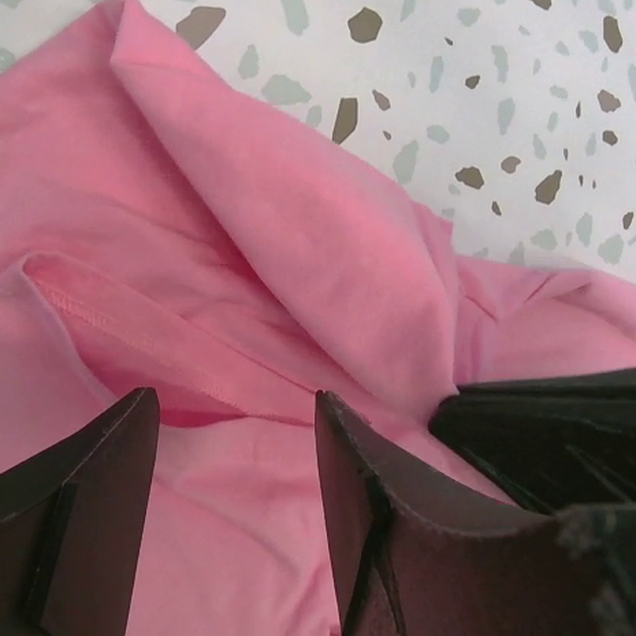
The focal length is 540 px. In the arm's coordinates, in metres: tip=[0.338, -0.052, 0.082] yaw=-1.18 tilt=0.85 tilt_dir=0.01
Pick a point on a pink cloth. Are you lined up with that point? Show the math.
Pink cloth: pixel (114, 224)
Going straight down, the gripper lands at: (175, 364)
Error right in the picture: about -0.024 m
Error up in the picture: about 0.053 m
Picture right, in the arm's axes = (cos(yaw), sin(yaw)) = (cos(-1.18), sin(-1.18)) = (0.381, -0.925)
Picture up, in the arm's axes = (-sin(yaw), cos(yaw)) = (0.925, 0.381)
Move = error right * picture right + error up * picture up = -0.024 * (0.381, -0.925) + 0.053 * (0.925, 0.381) = (0.040, 0.042) m
Target = tip + move = (0.338, -0.052) + (0.040, 0.042) = (0.378, -0.010) m
Length of the move = sqrt(0.040^2 + 0.042^2) = 0.058 m
Lined up (within 0.02 m)? 0.058 >= 0.02, so no
